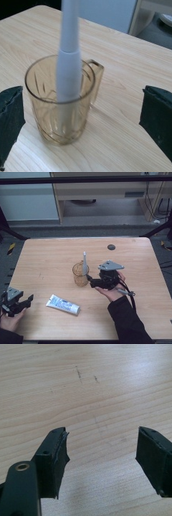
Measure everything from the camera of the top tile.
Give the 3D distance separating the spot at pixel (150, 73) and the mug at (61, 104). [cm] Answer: Somewhere around 25.4 centimeters.
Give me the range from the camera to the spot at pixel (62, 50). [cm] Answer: It's roughly 15.3 centimeters from the lens.
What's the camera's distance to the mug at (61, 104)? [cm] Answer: Roughly 15.9 centimeters.
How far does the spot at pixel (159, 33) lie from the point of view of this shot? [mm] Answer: 1630 millimeters, roughly.
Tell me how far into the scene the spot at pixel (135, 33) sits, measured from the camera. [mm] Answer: About 1495 millimeters.
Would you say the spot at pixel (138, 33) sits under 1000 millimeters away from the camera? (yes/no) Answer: no
